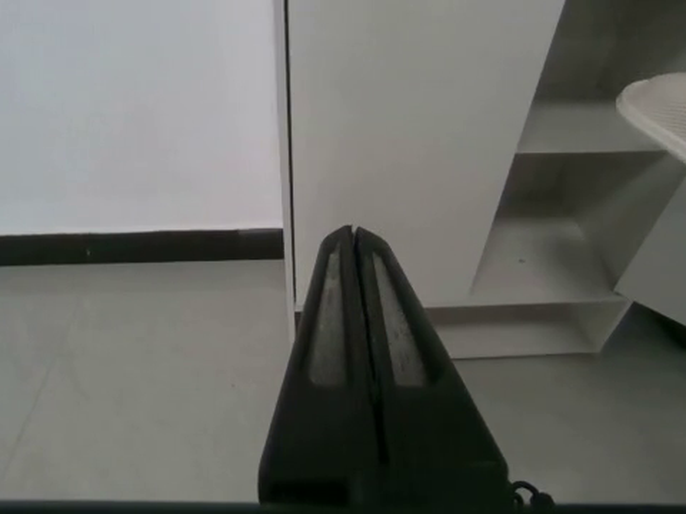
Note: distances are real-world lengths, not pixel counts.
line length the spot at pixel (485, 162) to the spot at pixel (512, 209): 30.0cm
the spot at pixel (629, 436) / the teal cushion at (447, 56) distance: not found
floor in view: yes
